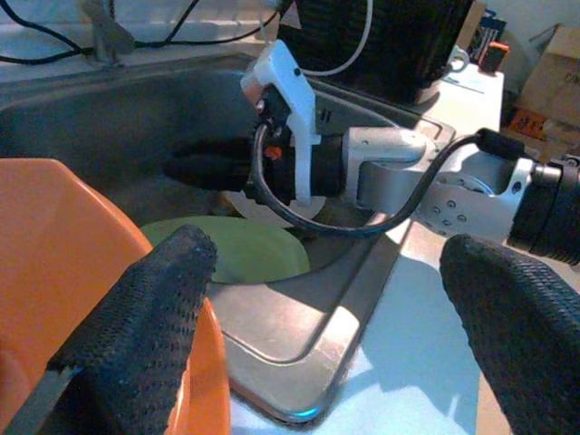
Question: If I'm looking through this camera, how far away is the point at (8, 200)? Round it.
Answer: about 6 inches

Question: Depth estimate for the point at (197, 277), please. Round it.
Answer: about 4 inches

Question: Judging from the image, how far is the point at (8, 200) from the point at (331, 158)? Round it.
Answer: about 7 inches

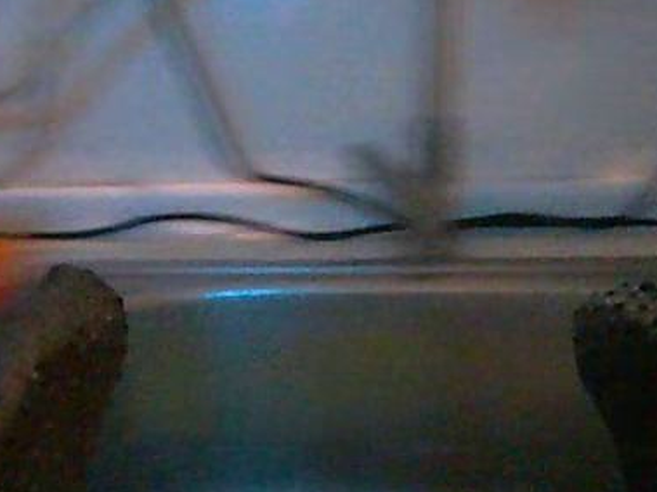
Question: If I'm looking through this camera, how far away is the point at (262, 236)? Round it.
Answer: about 19 inches

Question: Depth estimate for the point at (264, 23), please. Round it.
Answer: about 18 inches

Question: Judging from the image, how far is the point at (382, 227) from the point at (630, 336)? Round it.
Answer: about 15 inches

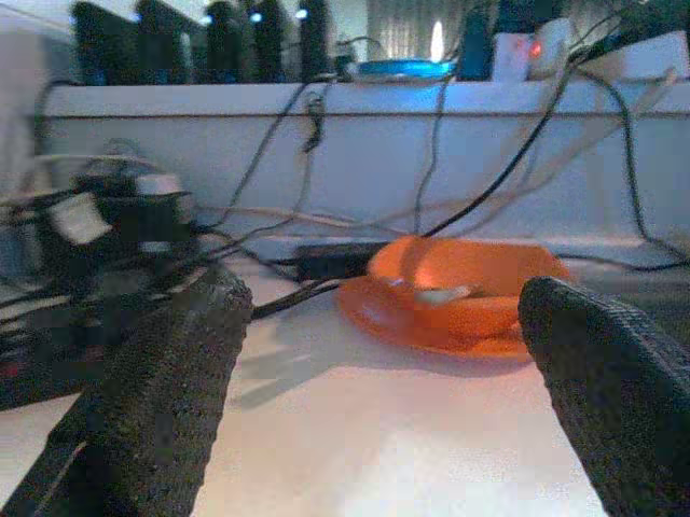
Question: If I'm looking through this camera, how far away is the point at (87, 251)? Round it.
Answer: about 19 inches

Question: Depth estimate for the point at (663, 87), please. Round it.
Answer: about 19 inches

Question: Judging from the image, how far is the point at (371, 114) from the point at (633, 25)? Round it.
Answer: about 13 inches

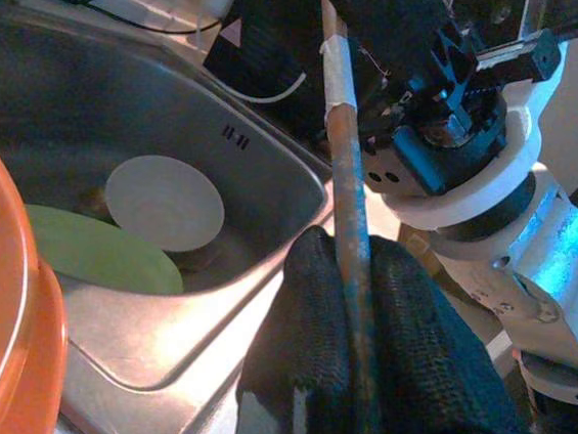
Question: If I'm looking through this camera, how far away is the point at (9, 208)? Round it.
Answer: about 5 inches

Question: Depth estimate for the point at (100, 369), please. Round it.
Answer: about 6 inches

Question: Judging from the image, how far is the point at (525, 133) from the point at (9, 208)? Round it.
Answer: about 7 inches

